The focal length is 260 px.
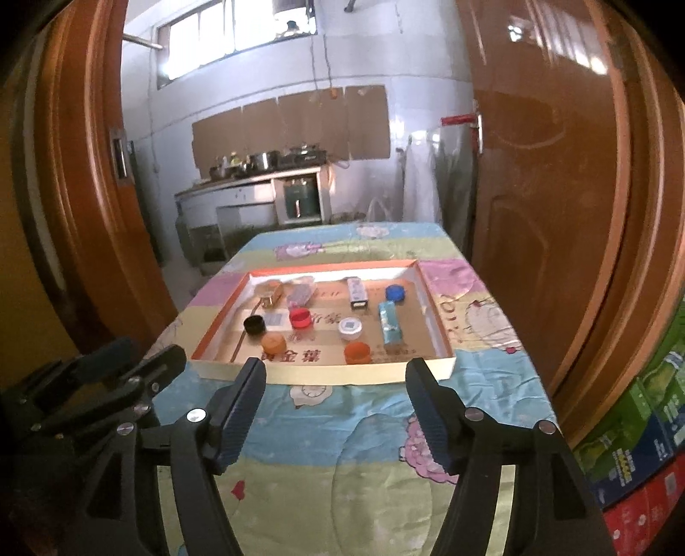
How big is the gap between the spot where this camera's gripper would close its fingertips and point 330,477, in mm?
129

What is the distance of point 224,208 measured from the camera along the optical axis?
188.2 centimetres

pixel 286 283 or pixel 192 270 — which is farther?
pixel 192 270

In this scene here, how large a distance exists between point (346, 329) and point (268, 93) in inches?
90.95

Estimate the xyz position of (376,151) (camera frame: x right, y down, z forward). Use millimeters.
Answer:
(315, -1154, 1928)

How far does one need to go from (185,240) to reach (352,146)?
5.662 ft

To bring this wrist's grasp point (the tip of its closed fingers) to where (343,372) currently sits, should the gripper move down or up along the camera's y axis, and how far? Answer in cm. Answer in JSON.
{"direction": "down", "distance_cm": 4.3}

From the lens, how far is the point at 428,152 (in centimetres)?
126.9

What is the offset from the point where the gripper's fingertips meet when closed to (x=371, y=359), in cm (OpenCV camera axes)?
(3.8, 4.0, 16.5)

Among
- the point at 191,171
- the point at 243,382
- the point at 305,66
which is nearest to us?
the point at 243,382

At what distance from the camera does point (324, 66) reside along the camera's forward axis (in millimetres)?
1574

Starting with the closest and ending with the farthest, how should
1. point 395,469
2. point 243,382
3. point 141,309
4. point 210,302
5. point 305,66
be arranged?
point 243,382
point 395,469
point 141,309
point 210,302
point 305,66

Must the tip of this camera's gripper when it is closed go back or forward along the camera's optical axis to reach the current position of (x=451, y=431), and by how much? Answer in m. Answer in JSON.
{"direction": "back", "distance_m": 0.061}

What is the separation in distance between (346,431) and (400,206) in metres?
2.13

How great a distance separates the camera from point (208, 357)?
1.009 feet

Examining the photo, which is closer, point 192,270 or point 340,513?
point 340,513

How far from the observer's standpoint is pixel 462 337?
30.8 cm

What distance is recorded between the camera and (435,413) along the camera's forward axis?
0.261 ft

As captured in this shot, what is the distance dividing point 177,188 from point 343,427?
9.316 feet

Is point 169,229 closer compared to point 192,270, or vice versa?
point 192,270

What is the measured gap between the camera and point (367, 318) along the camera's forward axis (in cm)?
35.6

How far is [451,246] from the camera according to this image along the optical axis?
0.55 meters

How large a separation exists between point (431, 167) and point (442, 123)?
0.46 meters

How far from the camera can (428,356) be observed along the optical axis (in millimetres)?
287

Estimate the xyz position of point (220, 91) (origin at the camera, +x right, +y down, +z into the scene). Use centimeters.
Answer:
(-106.6, -182.2, 169.8)

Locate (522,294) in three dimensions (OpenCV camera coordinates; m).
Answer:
(0.560, 0.006, 0.661)

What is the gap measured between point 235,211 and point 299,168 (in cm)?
75.1
